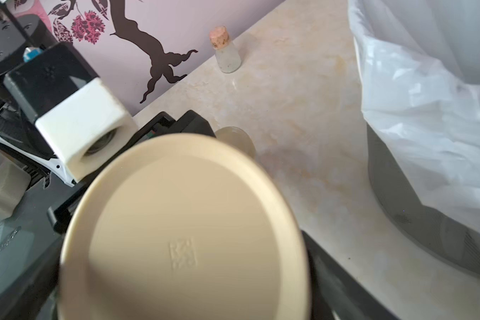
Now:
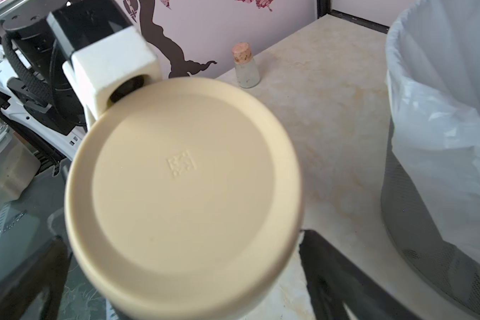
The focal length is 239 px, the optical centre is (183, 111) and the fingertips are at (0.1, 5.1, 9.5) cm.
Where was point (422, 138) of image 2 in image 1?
[388, 99]
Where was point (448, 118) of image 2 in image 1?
[412, 74]
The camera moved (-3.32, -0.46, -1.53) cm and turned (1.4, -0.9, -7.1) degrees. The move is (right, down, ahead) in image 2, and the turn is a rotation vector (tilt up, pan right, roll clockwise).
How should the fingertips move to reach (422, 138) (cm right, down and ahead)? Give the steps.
Same point in image 1: (388, 99)
Lens distortion: small
Without the rotation = (388, 99) rotated by (-1.4, 0.9, 7.1) degrees = (394, 131)
Disparity in x = 394 - 422 = -28 px
Pixels from centre = 394 - 183 = 211 px
Depth = (focal length × move right - pixels from centre × move ahead) / disparity = (239 × (-3.32) - 211 × (-1.53)) / (-28) = (-793.48 - (-322.83)) / (-28) = -470.65 / (-28) = 16.8 cm
Right of the camera = (x - centre x) × depth / focal length = (422 - 183) × 16.8 / 239 = 16.8 cm
Down from the camera = (y - centre y) × depth / focal length = (138 - 111) × 16.8 / 239 = 1.9 cm
From the fingertips = (right, down, depth) - fingertips = (16.8, 1.9, 16.8) - (0.1, 5.1, 9.5) = (16.7, -3.2, 7.3) cm
Between the fingers? no
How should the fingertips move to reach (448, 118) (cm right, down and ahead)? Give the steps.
Same point in image 1: (412, 74)
Lens distortion: small
Without the rotation = (412, 74) rotated by (-1.4, 0.9, 7.1) degrees = (421, 109)
Disparity in x = 421 - 448 = -27 px
Pixels from centre = 421 - 183 = 238 px
Depth = (focal length × move right - pixels from centre × move ahead) / disparity = (239 × (-3.32) - 238 × (-1.53)) / (-27) = (-793.48 - (-364.14)) / (-27) = -429.34 / (-27) = 15.9 cm
Right of the camera = (x - centre x) × depth / focal length = (448 - 183) × 15.9 / 239 = 17.6 cm
Down from the camera = (y - centre y) × depth / focal length = (118 - 111) × 15.9 / 239 = 0.5 cm
From the fingertips = (right, down, depth) - fingertips = (17.6, 0.5, 15.9) - (0.1, 5.1, 9.5) = (17.5, -4.6, 6.4) cm
Between the fingers? no
